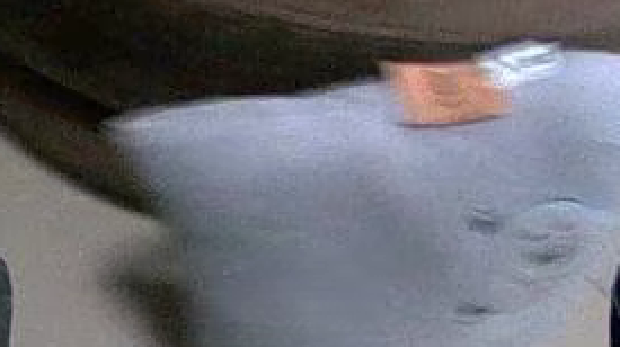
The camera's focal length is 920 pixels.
Let me know the depth of the brown tag. [cm] Just the number.
44.8
Next: overall length of the brown tag. [cm] Just the number.
5.1
Please report the distance between the lens and the grey pillow. [cm] Just the number.
44.8
